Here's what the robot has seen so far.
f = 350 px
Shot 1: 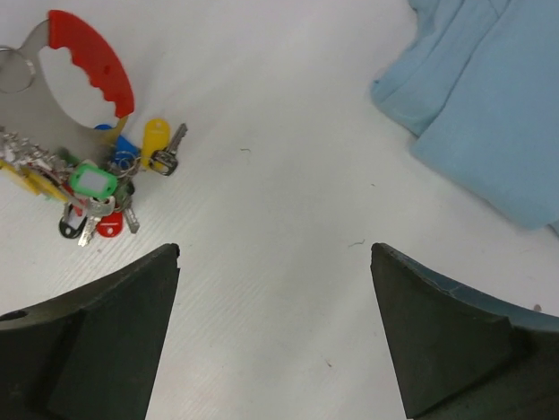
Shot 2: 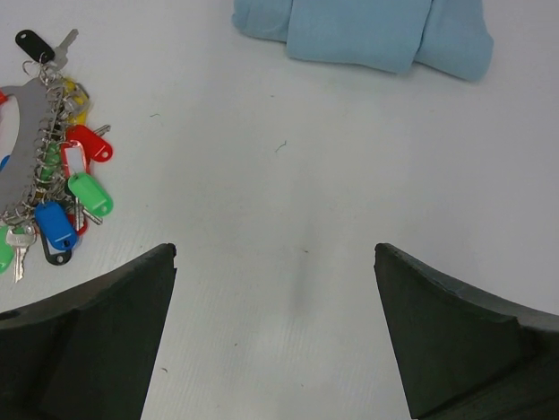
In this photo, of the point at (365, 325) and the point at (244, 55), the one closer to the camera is the point at (365, 325).
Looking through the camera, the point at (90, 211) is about 32.9 centimeters away.
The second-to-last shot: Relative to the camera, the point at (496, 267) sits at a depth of 33.3 centimeters.
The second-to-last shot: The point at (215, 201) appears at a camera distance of 32.0 centimeters.
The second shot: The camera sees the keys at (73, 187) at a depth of 32.6 centimeters.
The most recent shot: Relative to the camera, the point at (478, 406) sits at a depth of 7.6 centimeters.
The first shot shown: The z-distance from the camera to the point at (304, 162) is 33.0 centimeters.
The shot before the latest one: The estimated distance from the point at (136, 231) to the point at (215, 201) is 7.5 centimeters.
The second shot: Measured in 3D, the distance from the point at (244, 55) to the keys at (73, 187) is 22.2 centimeters.
